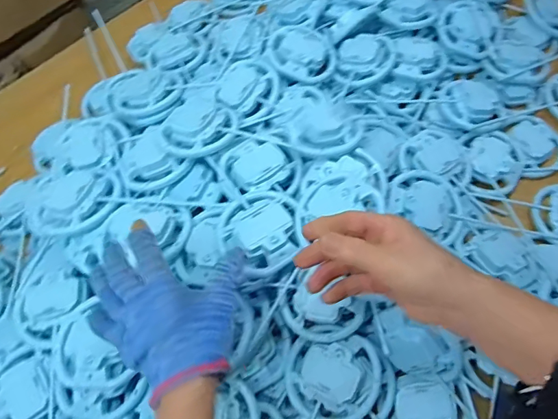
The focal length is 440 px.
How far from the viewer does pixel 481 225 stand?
0.546 m

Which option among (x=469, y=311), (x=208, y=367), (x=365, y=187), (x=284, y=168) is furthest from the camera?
(x=284, y=168)

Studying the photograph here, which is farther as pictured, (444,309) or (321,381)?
(321,381)

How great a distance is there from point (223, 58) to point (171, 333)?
500 millimetres

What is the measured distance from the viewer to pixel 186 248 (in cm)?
52.6

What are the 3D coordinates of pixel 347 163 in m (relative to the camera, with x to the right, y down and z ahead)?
(0.084, -0.056, 0.519)

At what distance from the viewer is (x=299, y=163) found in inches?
22.36

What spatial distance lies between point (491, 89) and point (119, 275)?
0.582m

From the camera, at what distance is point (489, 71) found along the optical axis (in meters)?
0.652

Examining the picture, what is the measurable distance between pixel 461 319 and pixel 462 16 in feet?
1.717

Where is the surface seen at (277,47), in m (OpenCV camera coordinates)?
(-0.002, -0.244, 0.644)

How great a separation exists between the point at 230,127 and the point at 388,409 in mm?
393

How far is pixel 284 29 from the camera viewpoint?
65.5cm

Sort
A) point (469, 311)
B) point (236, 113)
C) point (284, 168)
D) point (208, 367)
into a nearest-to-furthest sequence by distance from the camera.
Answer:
point (469, 311) < point (208, 367) < point (284, 168) < point (236, 113)

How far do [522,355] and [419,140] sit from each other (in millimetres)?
337

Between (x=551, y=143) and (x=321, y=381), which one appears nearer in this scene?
(x=321, y=381)

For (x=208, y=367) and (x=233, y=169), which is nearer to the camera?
(x=208, y=367)

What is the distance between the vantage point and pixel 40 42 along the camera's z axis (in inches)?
50.86

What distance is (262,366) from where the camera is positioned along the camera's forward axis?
1.772 feet

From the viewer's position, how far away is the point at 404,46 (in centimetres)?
64.5

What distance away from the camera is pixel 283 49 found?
63.5 centimetres

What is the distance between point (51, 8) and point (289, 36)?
2.866 feet

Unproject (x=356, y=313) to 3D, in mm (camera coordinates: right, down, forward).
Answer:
(88, 114, 495)
